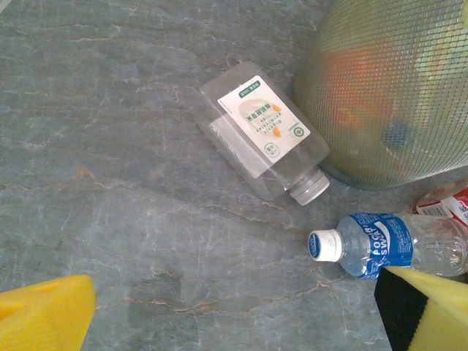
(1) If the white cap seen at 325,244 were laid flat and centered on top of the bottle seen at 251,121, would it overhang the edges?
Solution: no
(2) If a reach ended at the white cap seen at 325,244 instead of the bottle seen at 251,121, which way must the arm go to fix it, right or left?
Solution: left
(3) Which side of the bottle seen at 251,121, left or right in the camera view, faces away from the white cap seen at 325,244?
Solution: left
